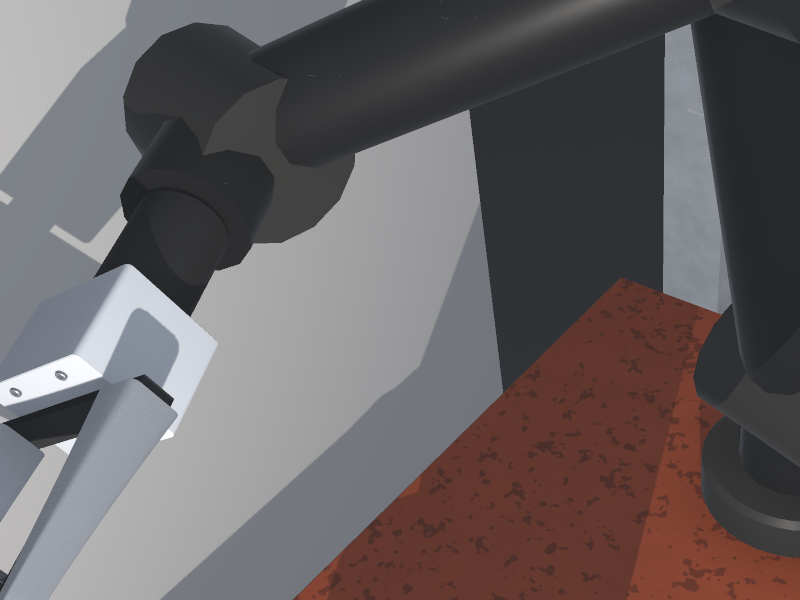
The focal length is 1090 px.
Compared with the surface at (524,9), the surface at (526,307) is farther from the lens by 63 in.
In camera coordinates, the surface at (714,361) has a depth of 26 in.
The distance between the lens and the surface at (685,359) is 33 in.
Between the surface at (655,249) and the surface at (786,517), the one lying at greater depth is the surface at (655,249).
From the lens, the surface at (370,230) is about 36 in away.
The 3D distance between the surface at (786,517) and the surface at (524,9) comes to 15 in.
